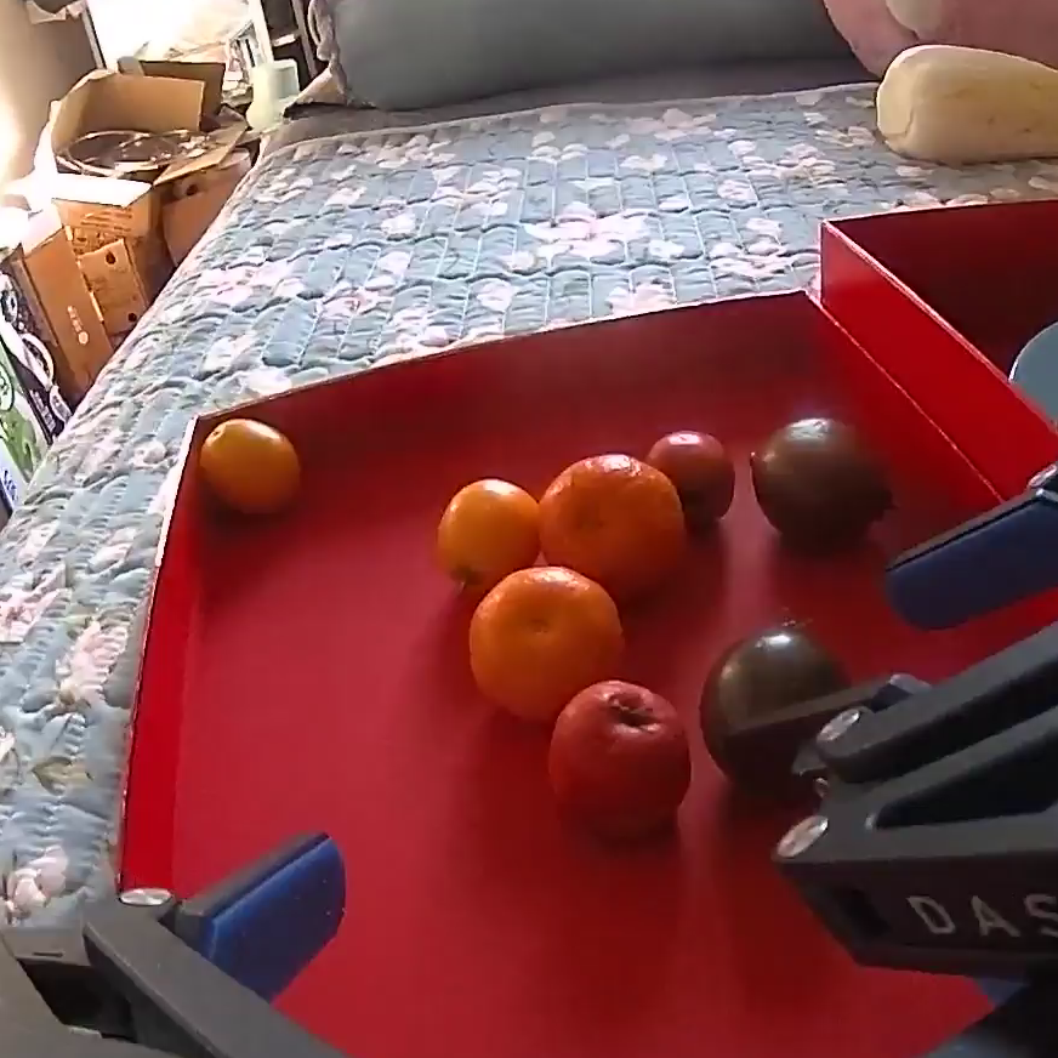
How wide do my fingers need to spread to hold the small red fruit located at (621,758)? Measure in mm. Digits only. 32
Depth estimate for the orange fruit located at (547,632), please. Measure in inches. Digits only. 8.6
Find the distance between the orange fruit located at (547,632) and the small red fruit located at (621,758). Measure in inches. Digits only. 1.6
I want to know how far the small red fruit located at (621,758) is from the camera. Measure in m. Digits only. 0.194
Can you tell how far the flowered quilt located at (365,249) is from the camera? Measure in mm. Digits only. 465
